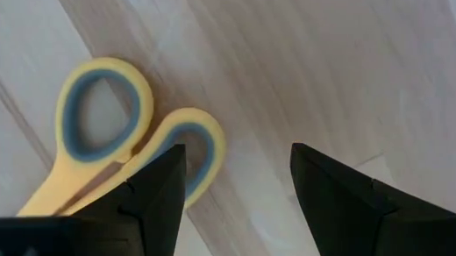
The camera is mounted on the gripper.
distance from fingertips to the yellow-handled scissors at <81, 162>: 7.1 centimetres
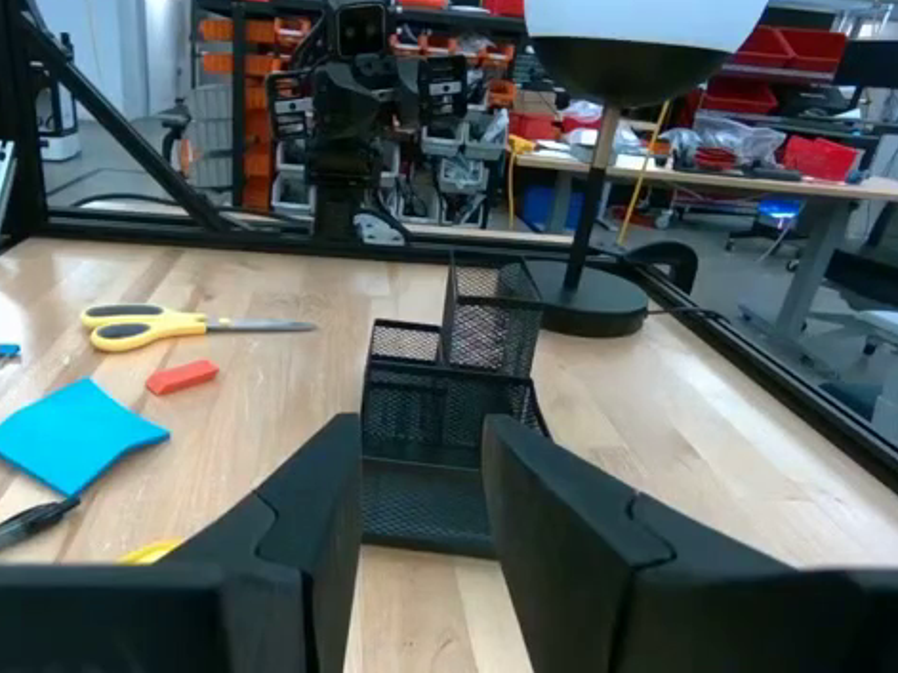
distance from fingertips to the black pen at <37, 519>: 26.5 centimetres
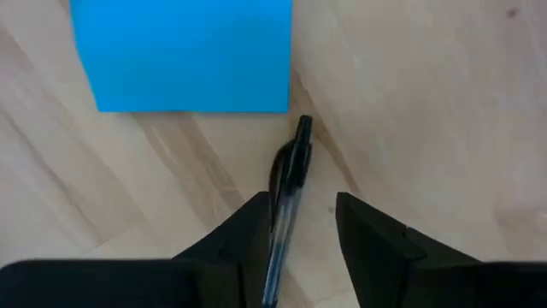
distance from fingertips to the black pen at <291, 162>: 1.7 centimetres
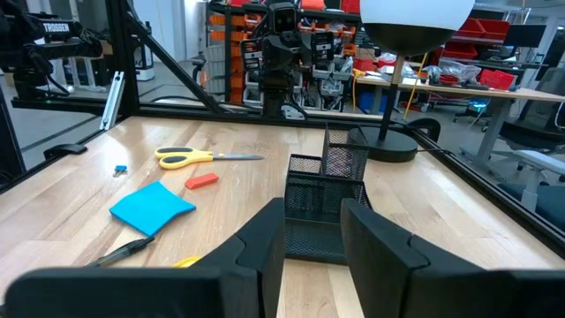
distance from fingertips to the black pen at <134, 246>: 26.5 centimetres
